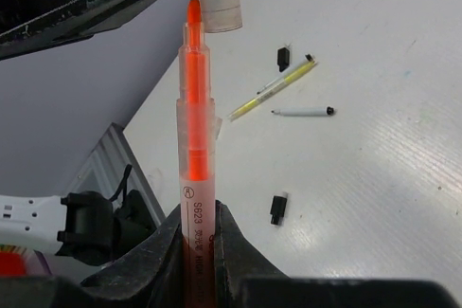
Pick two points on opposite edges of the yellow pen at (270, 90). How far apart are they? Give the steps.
Physical span ≈ 14.3 cm
Edges: (231, 120), (313, 58)
Span in the image = √((313 - 231)² + (120 - 58)²) = 103 px
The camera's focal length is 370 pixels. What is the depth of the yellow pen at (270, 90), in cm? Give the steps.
Depth = focal length × physical span / span in the image = 370 × 14.3 / 103 = 51.4 cm
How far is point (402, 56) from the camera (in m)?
0.400
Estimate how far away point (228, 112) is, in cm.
55.6
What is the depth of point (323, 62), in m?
0.468
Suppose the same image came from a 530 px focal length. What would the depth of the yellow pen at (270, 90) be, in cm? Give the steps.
Depth = focal length × physical span / span in the image = 530 × 14.3 / 103 = 73.6 cm
